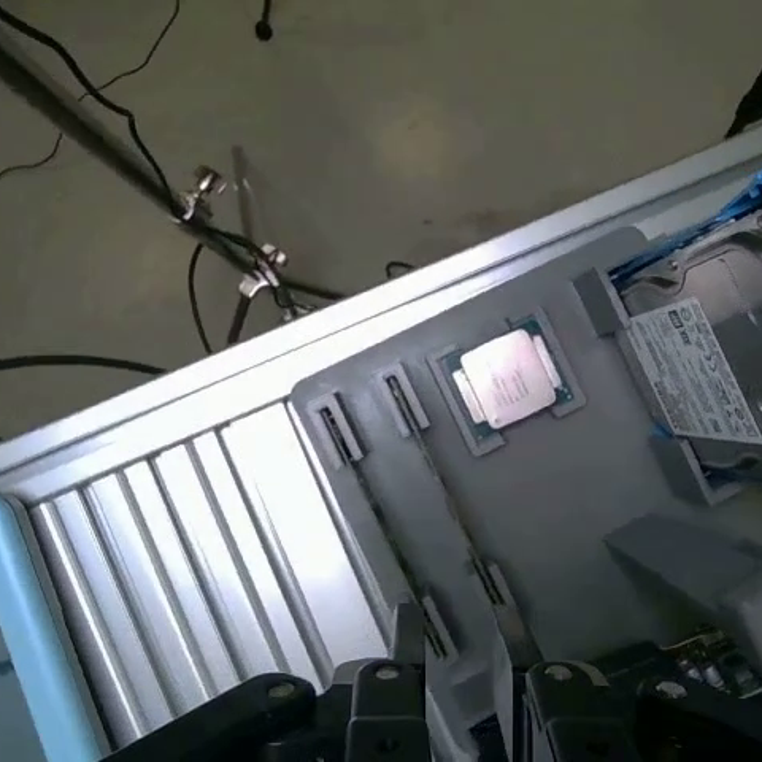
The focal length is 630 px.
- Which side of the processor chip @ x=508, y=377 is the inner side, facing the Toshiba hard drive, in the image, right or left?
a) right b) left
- a)
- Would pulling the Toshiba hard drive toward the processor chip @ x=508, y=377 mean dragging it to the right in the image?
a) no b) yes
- a)
